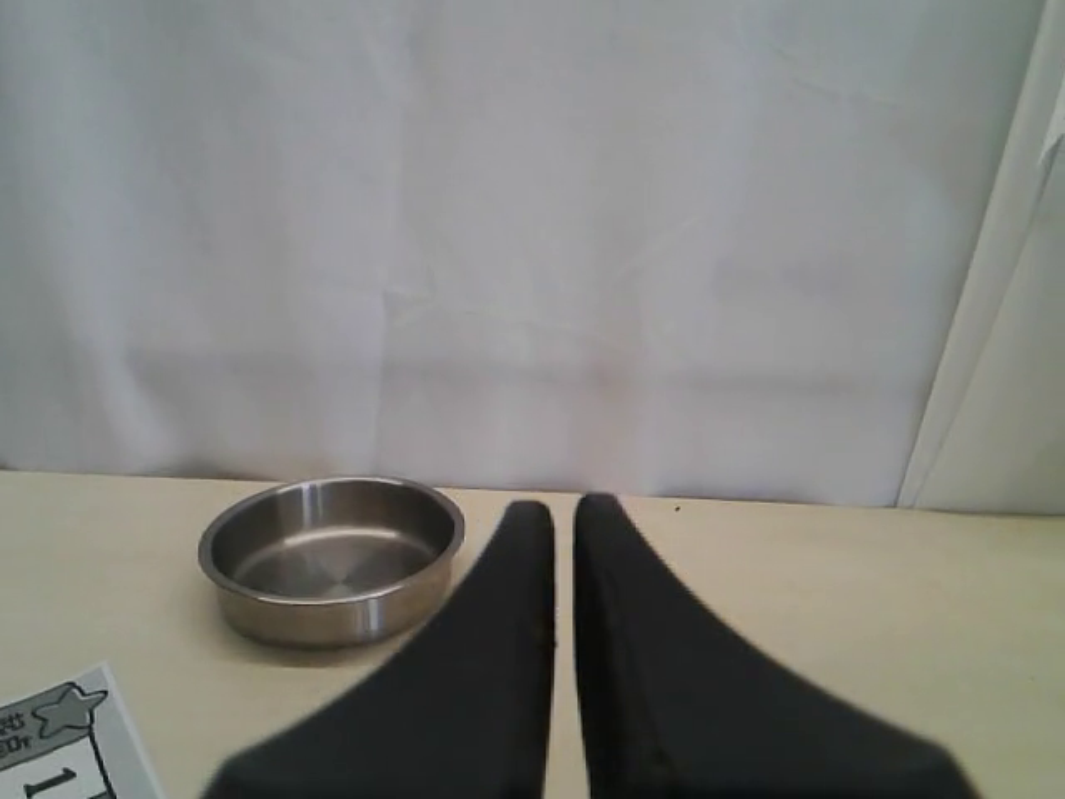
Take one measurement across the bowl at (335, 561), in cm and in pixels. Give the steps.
Real span ≈ 16.1 cm
Opposite edges: (200, 562), (450, 562)
Span in pixels = 450 - 200 = 250 px
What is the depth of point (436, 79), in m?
0.62
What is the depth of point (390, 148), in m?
0.64
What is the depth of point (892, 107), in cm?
61.6
